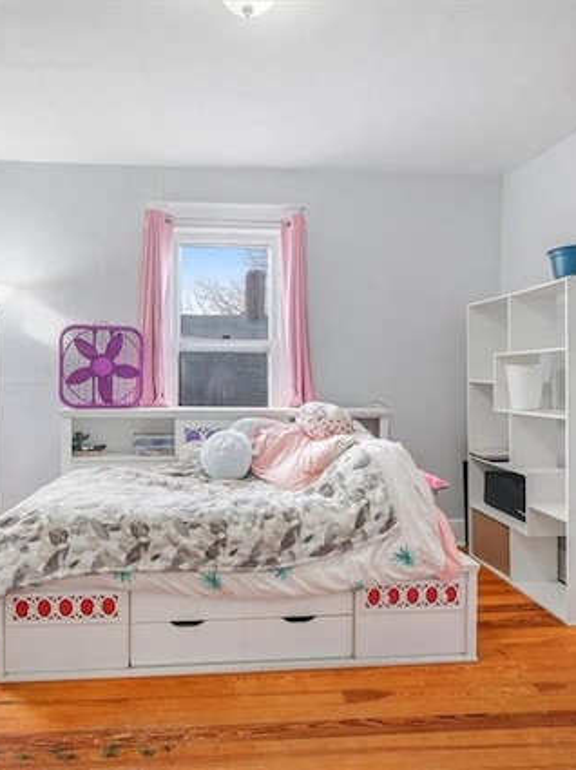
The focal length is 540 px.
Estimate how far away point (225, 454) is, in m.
2.70
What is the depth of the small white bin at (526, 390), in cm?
295.9
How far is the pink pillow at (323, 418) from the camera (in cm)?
281.2
